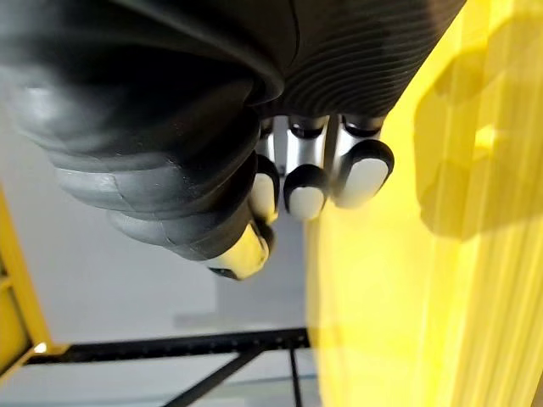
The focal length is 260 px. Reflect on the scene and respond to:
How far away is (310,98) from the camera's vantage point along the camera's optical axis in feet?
0.26

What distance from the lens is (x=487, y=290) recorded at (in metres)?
0.13

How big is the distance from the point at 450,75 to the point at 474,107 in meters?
0.02

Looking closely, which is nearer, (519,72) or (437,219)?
(519,72)

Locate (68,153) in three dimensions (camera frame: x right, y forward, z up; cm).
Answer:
(-3.6, 4.6, 1.1)

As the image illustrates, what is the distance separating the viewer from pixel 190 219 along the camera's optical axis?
0.06 metres

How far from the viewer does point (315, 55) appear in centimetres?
6.4

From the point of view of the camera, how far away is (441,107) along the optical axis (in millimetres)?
125

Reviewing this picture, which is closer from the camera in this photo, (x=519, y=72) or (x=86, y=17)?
(x=86, y=17)

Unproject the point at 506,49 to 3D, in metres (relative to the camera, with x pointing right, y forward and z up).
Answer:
(0.096, 0.099, 0.065)

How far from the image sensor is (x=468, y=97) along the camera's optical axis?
113mm

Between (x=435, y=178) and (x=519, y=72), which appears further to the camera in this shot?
(x=435, y=178)

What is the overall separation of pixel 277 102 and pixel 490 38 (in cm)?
9.8

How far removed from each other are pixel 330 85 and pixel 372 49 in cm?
1.4

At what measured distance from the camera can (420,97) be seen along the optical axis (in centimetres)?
13.5

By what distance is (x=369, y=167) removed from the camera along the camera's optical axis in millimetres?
105

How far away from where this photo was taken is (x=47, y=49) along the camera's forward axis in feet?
0.11

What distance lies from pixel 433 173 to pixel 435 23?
0.304 feet

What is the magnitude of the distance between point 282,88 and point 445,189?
11.4 cm

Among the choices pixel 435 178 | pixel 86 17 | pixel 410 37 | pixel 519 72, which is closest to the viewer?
pixel 86 17

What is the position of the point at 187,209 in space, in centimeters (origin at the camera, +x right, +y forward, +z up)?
(-1.8, 6.1, 0.1)

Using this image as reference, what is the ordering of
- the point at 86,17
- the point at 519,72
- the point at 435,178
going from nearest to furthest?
the point at 86,17, the point at 519,72, the point at 435,178

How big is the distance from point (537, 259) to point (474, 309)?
1.50 inches
